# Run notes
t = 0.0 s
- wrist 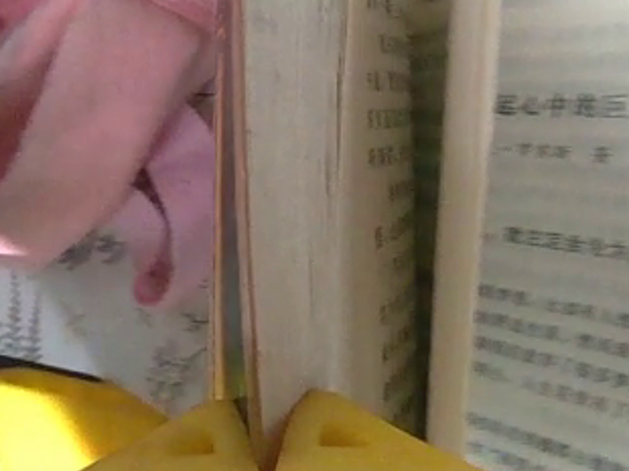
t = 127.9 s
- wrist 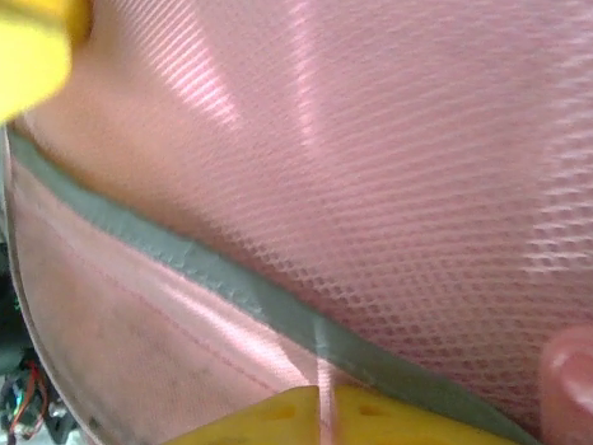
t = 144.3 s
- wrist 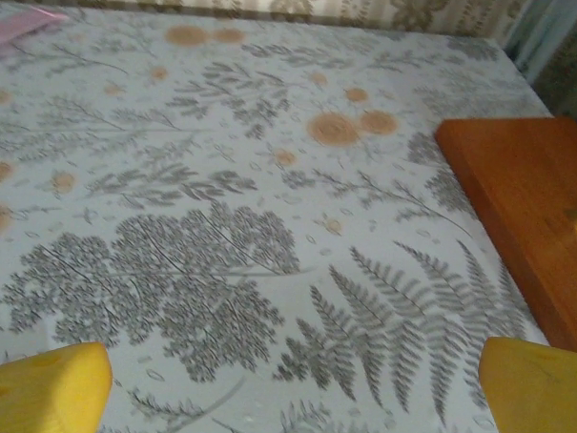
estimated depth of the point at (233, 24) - 0.38 metres.
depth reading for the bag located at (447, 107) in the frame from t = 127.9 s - 0.07 metres.
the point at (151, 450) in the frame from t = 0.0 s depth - 0.08 metres.
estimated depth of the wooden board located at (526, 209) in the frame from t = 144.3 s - 0.24 metres.
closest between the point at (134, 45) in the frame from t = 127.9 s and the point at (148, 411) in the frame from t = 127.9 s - The point at (134, 45) in the frame from t = 127.9 s.
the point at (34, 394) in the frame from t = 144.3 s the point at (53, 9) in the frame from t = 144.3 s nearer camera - The point at (34, 394) in the frame from t = 144.3 s.
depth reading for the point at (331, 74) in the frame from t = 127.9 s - 0.09 metres.
